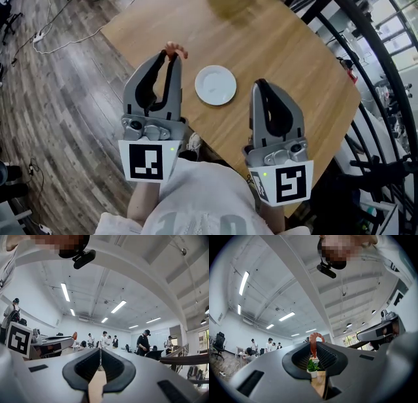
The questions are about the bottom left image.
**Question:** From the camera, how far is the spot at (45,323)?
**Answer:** About 3.07 m.

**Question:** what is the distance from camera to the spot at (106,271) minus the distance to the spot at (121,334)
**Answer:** About -3.96 m.

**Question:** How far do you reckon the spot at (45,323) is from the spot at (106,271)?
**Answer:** About 4.92 m.

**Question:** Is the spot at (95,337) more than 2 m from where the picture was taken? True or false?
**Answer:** True.

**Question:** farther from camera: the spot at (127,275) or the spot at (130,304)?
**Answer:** The spot at (130,304).

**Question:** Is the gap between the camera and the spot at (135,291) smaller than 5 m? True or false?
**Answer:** True.

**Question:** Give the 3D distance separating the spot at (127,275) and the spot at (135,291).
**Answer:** About 2.34 m.

